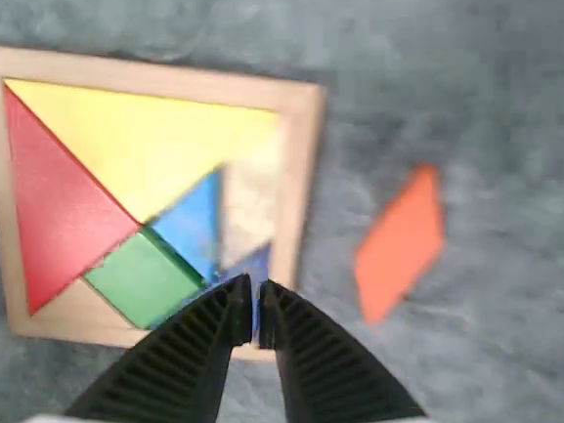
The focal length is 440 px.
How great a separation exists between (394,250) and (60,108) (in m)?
0.135

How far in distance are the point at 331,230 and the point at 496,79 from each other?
8.2 centimetres

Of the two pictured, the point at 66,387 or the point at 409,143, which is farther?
the point at 66,387

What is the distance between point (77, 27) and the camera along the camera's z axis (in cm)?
16.0

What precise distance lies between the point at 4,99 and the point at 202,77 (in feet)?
0.240

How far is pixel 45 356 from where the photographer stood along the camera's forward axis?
0.707ft

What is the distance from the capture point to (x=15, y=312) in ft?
0.640

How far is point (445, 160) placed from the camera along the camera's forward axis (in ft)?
0.554

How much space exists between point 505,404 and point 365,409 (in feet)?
0.553

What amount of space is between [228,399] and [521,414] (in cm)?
14.5

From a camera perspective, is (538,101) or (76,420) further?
(538,101)

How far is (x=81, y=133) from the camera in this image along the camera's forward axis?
162 mm

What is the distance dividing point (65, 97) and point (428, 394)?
20.4cm

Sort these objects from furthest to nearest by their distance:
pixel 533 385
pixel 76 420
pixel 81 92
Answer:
1. pixel 533 385
2. pixel 81 92
3. pixel 76 420

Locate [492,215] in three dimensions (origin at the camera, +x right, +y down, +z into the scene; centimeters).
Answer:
(8.4, 0.2, 17.6)

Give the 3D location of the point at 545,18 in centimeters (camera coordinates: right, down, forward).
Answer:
(8.9, -6.6, 15.0)

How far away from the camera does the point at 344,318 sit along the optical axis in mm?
199

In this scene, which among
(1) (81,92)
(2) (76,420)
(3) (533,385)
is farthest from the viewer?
(3) (533,385)

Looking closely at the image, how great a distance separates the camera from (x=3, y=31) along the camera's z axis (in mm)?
163

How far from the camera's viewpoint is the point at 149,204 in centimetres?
17.2

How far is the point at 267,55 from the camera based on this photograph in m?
0.160

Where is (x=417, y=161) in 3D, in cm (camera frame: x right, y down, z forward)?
(5.2, -1.9, 17.0)
